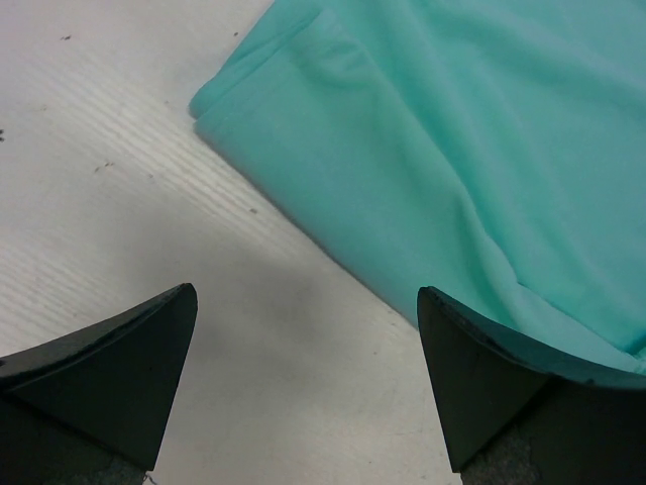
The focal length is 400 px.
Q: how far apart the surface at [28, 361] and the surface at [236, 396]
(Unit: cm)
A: 15.0 centimeters
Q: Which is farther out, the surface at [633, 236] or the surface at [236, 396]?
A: the surface at [633, 236]
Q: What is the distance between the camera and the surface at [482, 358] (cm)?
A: 9.0 centimeters
